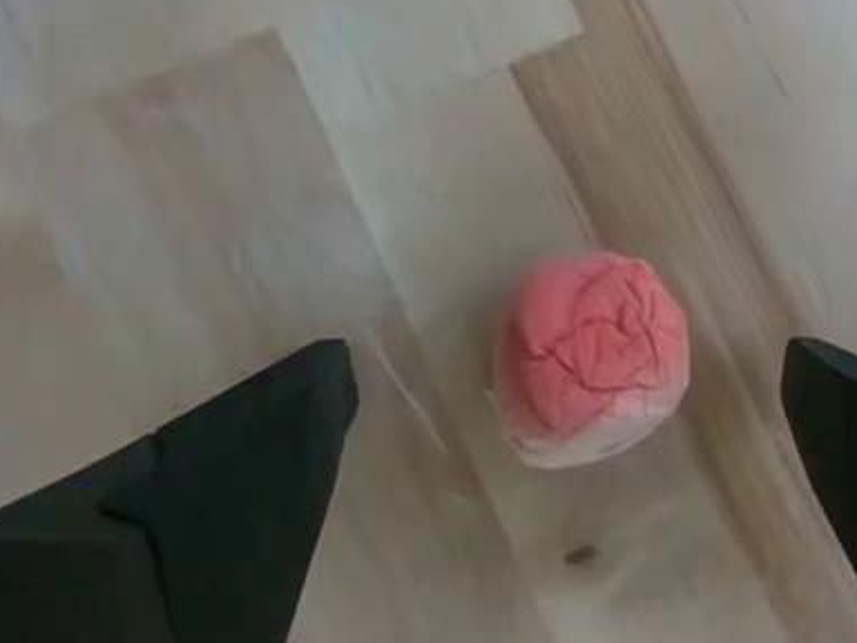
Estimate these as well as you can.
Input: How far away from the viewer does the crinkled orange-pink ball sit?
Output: 9.6 centimetres
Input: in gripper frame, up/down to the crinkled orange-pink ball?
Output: 0.8 centimetres up
